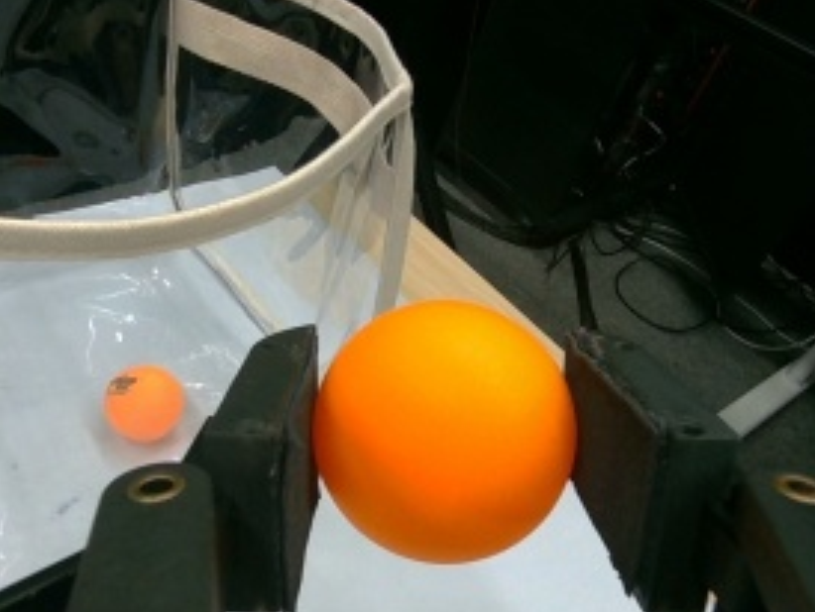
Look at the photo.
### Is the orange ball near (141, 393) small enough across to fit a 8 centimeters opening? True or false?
true

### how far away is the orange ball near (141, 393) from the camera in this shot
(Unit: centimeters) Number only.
32.8

